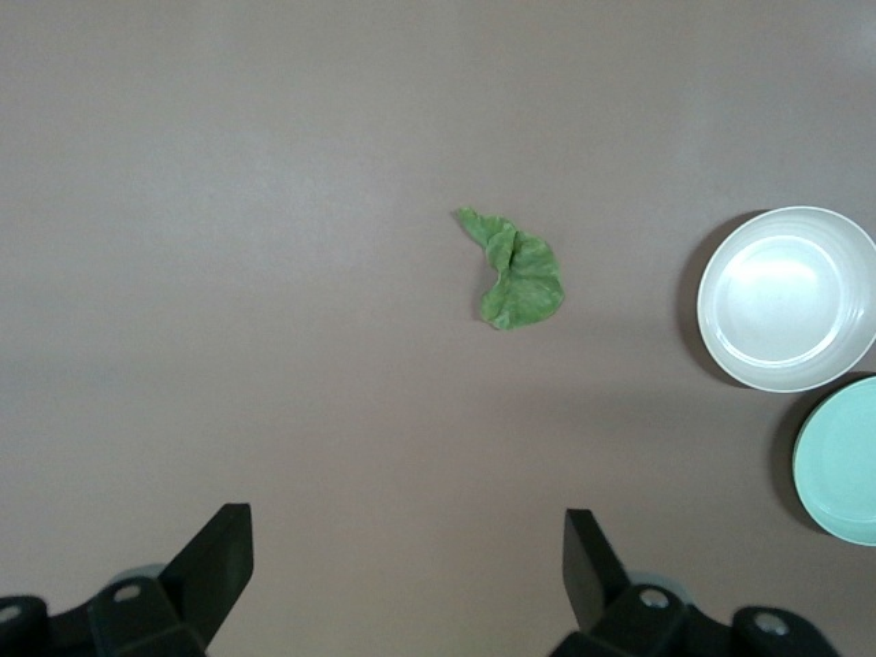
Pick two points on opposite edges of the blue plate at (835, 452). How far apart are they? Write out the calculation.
Physical span ≈ 16.5 cm
Edges: (834, 393), (834, 534)
Span in pixels = 534 - 393 = 141 px
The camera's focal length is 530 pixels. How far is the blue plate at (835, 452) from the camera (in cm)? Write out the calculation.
Distance from the camera = focal length × physical span / span in pixels = 530 × 16.5 / 141 = 62.0 cm
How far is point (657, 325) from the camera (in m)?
0.59
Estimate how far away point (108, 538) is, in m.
0.63
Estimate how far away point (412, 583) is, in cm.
63.4
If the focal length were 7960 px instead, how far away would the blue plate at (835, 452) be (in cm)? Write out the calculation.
Distance from the camera = focal length × physical span / span in pixels = 7960 × 16.5 / 141 = 931.5 cm
